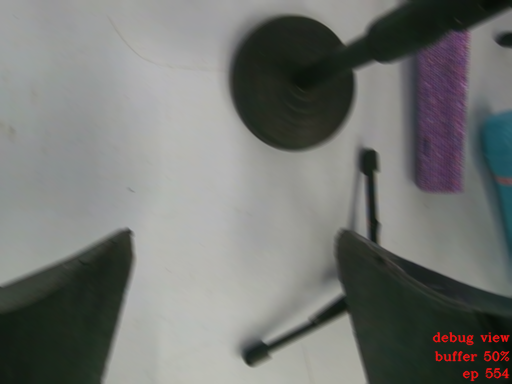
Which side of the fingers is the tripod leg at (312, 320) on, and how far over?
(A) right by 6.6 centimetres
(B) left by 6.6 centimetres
A
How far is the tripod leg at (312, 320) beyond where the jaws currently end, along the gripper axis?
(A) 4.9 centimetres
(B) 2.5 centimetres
B
